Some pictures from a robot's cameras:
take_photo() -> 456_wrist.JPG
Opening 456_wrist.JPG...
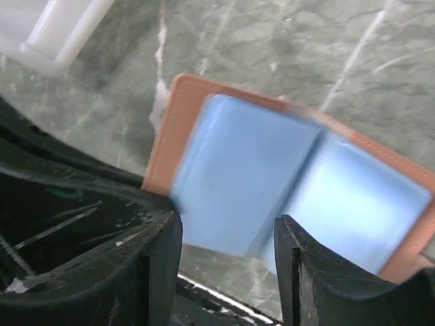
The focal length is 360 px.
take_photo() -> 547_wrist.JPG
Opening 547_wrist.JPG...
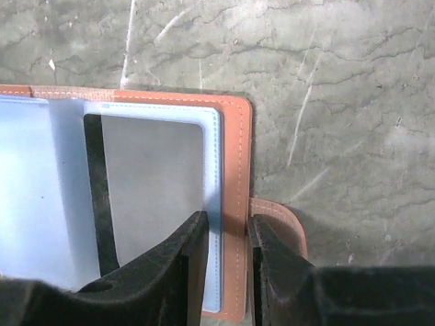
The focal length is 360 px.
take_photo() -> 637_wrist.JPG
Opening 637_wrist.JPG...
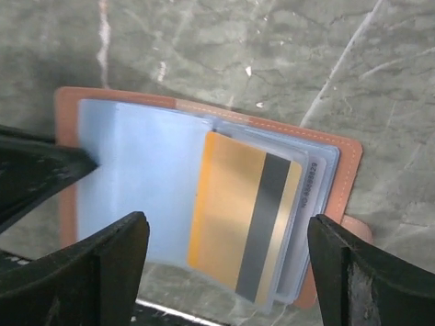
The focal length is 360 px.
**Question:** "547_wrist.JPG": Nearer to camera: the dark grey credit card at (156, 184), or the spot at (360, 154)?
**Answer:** The spot at (360, 154) is closer.

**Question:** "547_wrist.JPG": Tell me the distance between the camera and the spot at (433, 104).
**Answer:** It's 4.5 inches away.

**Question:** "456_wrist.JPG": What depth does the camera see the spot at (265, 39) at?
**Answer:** The camera is 8.0 inches from the spot at (265, 39).

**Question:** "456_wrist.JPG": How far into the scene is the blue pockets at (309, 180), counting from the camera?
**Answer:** Looks like 7.4 inches.

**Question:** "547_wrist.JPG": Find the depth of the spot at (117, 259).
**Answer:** Approximately 7.1 inches.

